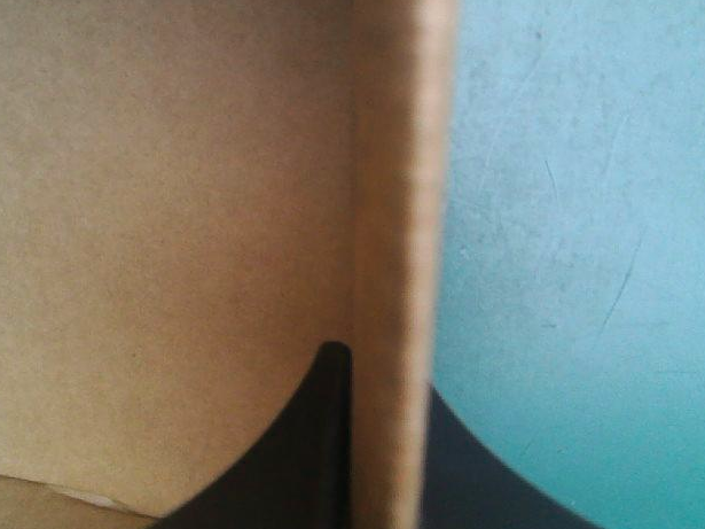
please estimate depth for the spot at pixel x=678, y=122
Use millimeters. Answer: 225
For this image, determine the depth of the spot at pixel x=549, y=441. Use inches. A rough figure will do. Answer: 10
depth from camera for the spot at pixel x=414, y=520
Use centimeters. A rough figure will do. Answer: 6
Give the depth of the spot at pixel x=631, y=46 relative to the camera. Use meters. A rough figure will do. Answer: 0.22
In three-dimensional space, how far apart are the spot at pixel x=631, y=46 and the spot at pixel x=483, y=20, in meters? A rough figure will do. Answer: 0.06
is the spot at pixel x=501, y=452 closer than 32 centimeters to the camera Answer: Yes.
